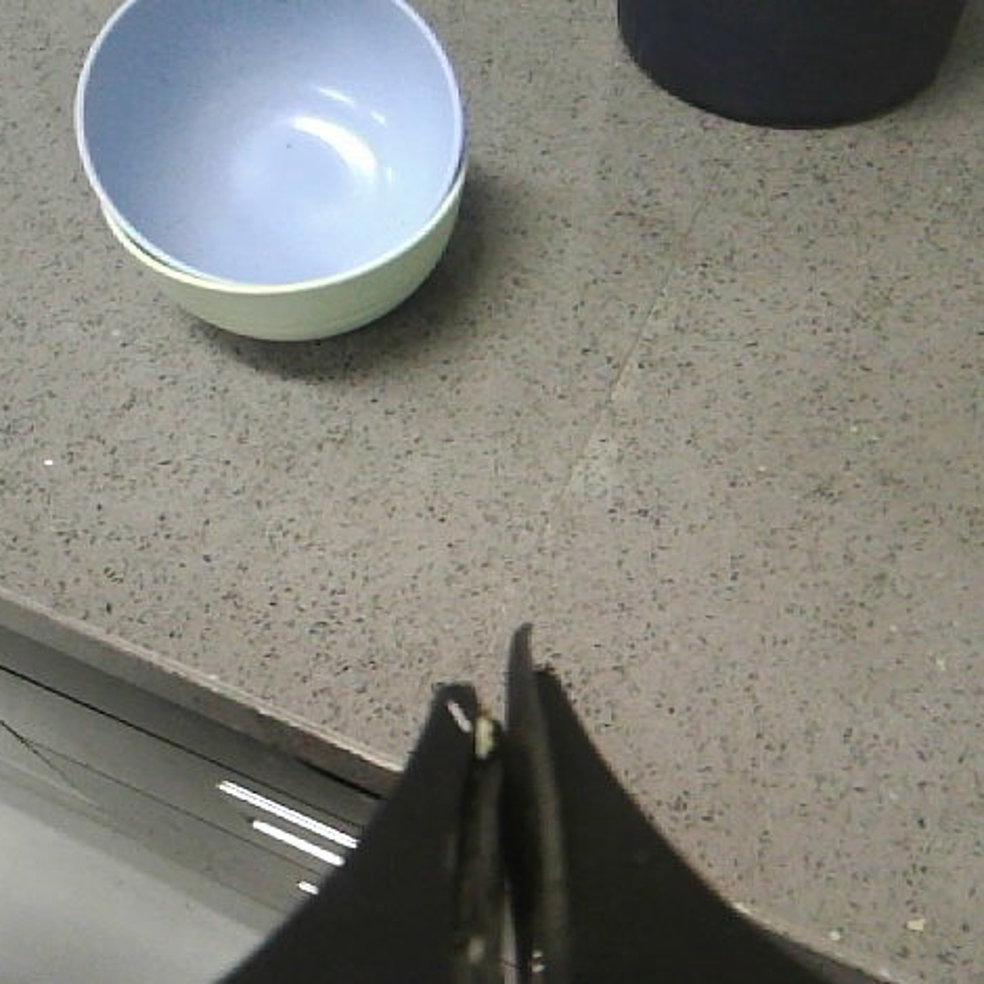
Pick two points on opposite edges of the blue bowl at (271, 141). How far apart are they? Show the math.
Physical size ≈ 13.1 cm
Edges: (80, 143), (463, 143)
Apparent size = 463 - 80 = 383 px
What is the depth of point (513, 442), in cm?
37.3
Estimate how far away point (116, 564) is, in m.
0.350
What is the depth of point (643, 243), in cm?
42.8
